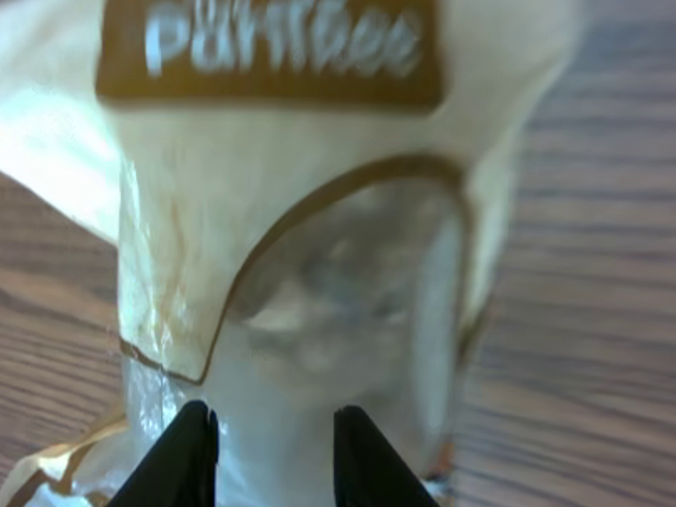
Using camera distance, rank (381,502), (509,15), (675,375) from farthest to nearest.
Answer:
(675,375) → (509,15) → (381,502)

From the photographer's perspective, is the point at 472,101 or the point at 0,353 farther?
the point at 0,353

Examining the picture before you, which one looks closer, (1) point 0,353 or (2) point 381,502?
(2) point 381,502

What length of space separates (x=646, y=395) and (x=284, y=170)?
0.403 ft

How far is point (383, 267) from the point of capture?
0.15 meters

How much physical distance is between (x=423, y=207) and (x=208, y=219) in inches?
2.32

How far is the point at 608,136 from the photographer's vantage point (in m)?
0.15

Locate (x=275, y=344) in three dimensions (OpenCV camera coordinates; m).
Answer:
(-0.017, 0.025, 0.150)

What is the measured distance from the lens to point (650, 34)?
140 mm

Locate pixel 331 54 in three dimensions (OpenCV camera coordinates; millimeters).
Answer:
(-2, -52, 141)

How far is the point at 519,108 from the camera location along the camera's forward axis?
148 mm

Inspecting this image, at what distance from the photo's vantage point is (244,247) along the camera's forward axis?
0.483 ft

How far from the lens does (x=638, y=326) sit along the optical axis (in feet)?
0.53

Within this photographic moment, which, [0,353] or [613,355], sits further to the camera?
[0,353]

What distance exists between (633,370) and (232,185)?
0.413ft

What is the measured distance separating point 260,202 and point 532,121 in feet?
0.25

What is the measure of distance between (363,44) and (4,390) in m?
0.18

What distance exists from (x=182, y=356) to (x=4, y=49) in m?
0.12

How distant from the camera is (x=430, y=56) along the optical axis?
0.470 ft

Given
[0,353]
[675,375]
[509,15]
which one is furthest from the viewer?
[0,353]

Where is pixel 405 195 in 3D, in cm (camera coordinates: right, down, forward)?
(1.8, -1.6, 15.1)

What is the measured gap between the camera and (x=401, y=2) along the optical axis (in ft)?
0.45

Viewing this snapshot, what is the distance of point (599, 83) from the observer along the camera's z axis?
14.5 cm
